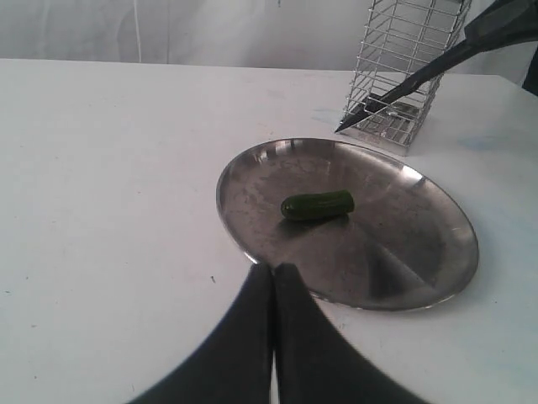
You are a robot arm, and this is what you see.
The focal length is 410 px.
### What forward advance puts the fingertips level with the plate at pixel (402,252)? (Unit: meters)
0.241

### Determine if the plate is positioned left of the end effector. True or false?
false

